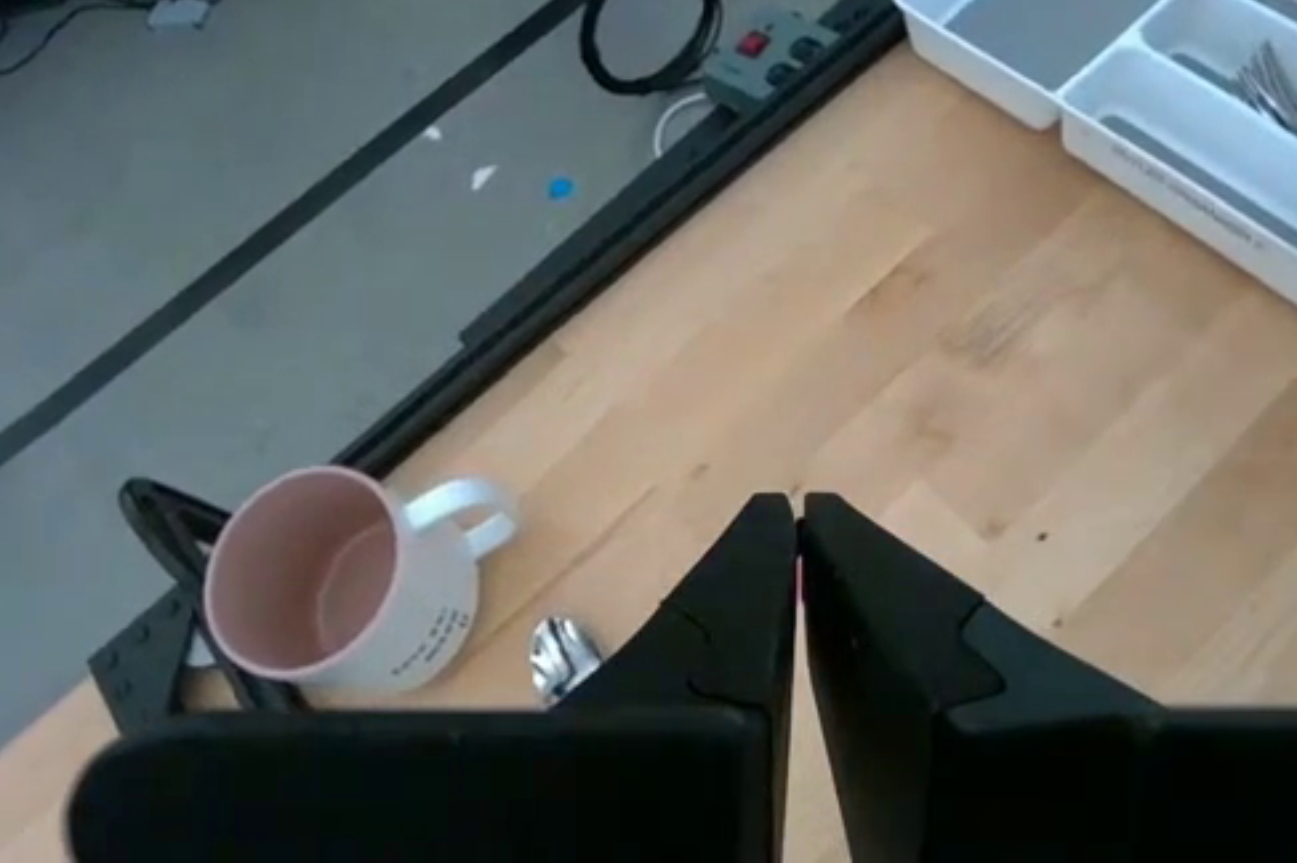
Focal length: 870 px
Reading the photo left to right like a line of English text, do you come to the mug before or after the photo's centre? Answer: before
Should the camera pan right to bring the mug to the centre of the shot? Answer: no
